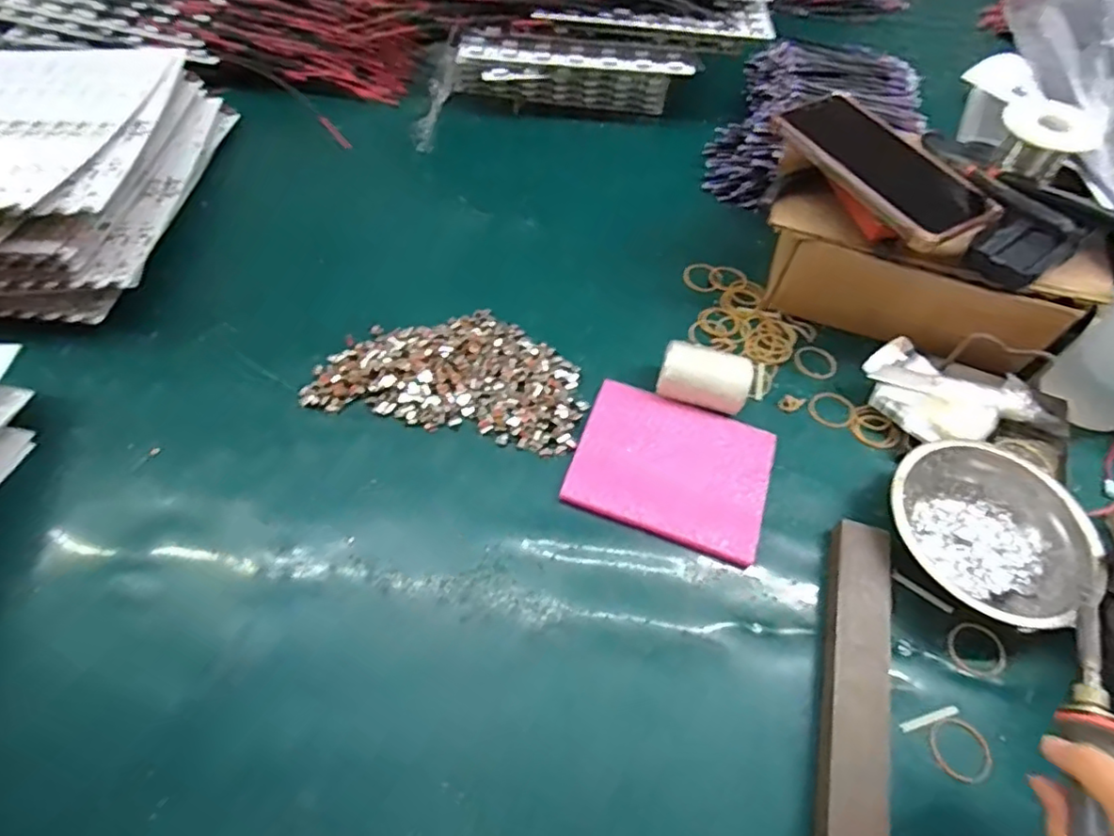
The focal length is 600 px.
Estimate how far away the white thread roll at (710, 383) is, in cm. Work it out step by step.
Edge pixels: (660, 366), (751, 391)
Actual size ≈ 7.3 cm
Apparent size = √((751 − 660)² + (391 − 366)²) = 94 px
Depth = focal length × actual size / apparent size = 600 × 7.3 / 94 = 46.6 cm
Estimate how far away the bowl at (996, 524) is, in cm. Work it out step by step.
Edge pixels: (891, 481), (1090, 581)
Actual size ≈ 14.9 cm
Apparent size = √((1090 − 891)² + (581 − 481)²) = 223 px
Depth = focal length × actual size / apparent size = 600 × 14.9 / 223 = 40.1 cm
